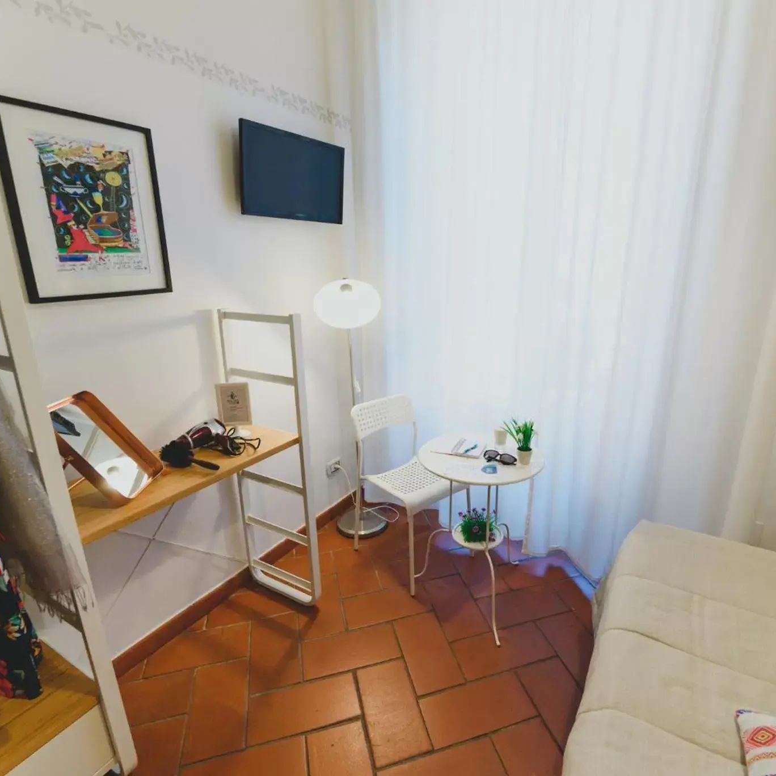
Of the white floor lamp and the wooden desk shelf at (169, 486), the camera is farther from the white floor lamp.
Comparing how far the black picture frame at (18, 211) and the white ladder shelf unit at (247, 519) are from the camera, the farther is the white ladder shelf unit.
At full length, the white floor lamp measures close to 1.20 m.
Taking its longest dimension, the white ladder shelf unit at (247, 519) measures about 1.26 m.
